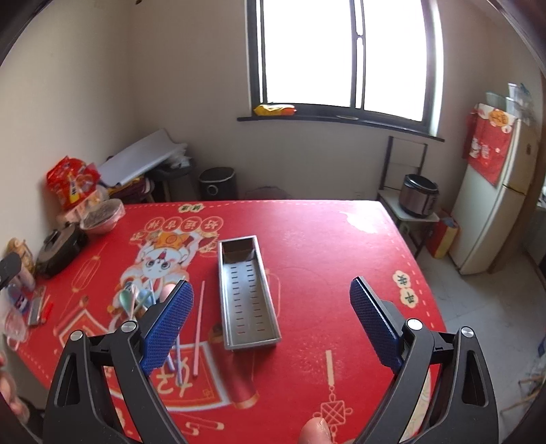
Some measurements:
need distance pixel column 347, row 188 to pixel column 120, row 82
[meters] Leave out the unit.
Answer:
1.783
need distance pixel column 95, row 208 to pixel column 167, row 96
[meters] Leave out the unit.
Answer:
0.914
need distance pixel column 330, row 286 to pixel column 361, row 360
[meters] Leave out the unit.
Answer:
0.183
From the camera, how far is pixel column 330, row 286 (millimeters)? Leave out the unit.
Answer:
443
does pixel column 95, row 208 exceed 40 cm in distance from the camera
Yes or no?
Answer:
Yes
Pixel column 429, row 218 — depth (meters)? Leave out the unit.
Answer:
1.100
